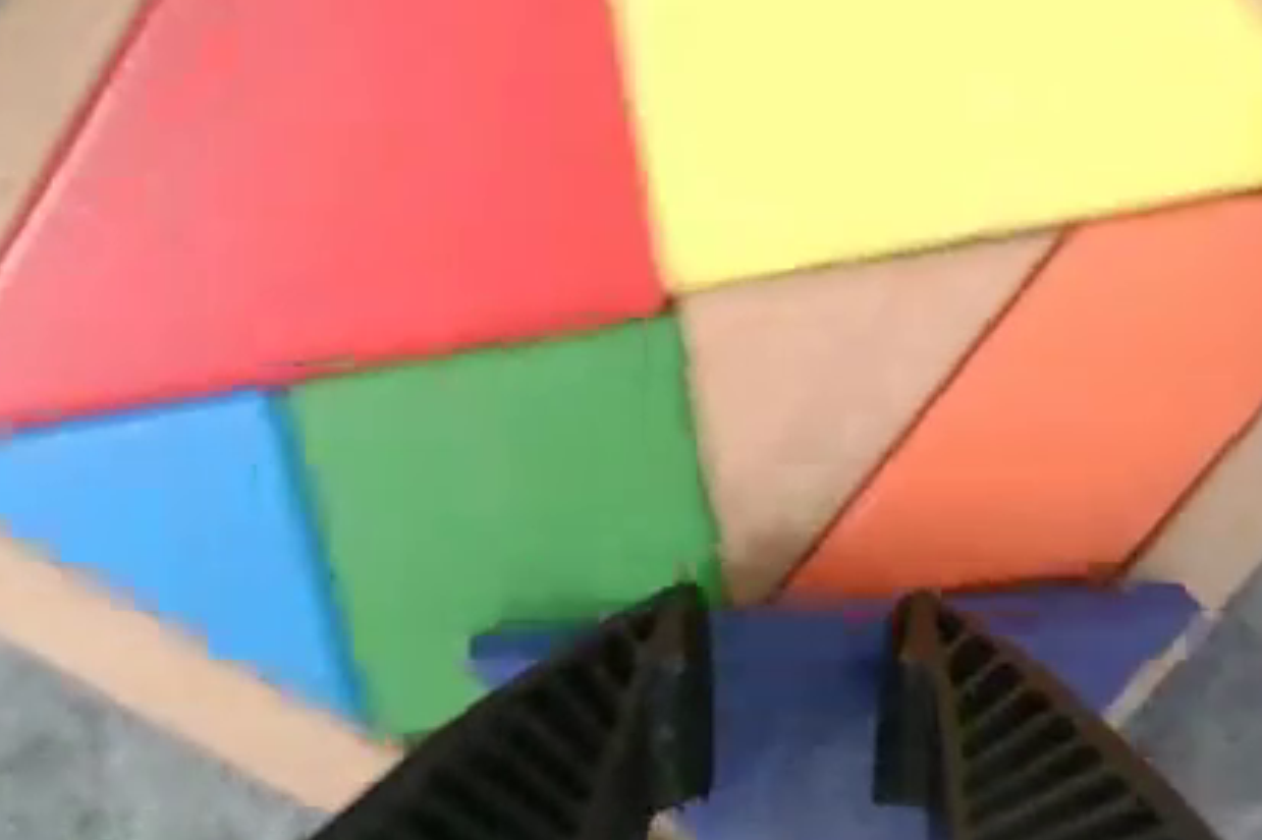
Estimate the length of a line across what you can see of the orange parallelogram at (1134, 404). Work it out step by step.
Actual size ≈ 2.5 cm
Endpoints: (1015, 299), (1208, 469)
Size in the image = √((1208 − 1015)² + (469 − 299)²) = 257 px
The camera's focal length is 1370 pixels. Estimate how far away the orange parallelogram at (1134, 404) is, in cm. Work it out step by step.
Depth = focal length × actual size ÷ size in the image = 1370 × 2.5 ÷ 257 = 13.3 cm
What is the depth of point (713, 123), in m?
0.117
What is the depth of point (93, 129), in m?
0.114
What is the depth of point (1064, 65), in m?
0.119
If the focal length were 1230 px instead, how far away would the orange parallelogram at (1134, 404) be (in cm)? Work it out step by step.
Depth = focal length × actual size ÷ size in the image = 1230 × 2.5 ÷ 257 = 12.0 cm
